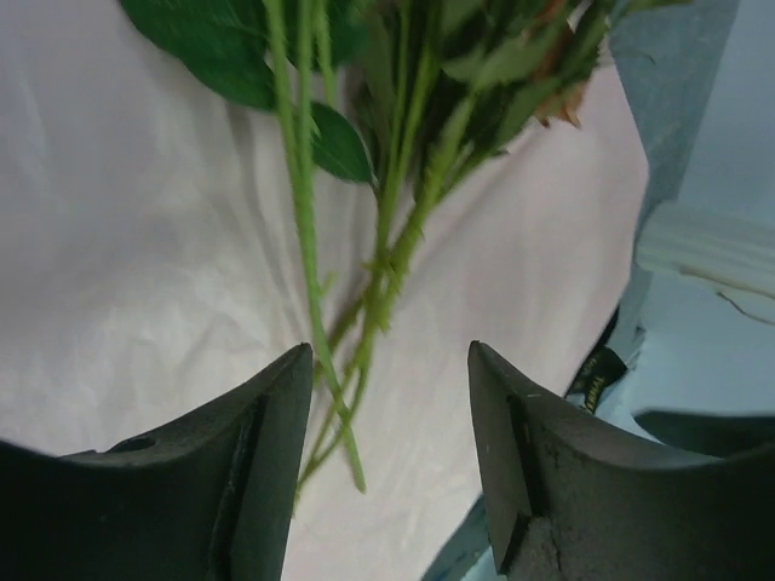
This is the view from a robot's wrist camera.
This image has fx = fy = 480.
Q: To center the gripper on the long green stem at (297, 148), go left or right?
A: Easy: left.
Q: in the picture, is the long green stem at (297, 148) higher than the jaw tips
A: Yes.
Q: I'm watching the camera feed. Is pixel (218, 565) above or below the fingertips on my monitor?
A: Pixel (218, 565) appears below the fingertips in the shot.
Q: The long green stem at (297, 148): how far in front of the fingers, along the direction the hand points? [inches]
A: Close to 1.9 in.
